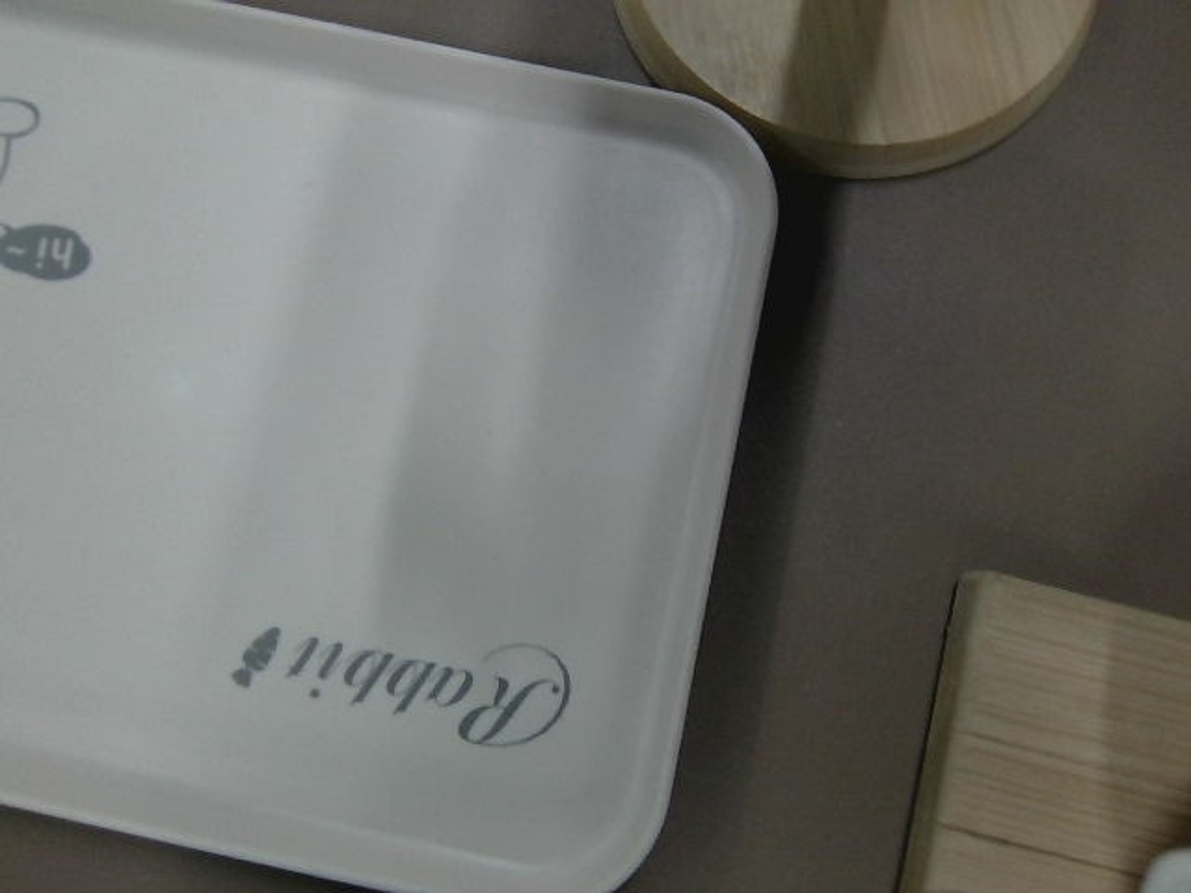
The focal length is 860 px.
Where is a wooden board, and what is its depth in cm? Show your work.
Pixel: (862, 88)
Endpoints: (672, 88), (1054, 88)
Apparent size = 1054 - 672 = 382 px
Actual size ≈ 11.0 cm
Depth = focal length × actual size / apparent size = 860 × 11.0 / 382 = 24.8 cm
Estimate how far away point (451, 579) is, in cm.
23.1
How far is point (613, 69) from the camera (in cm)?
25.7
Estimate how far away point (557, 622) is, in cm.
22.9
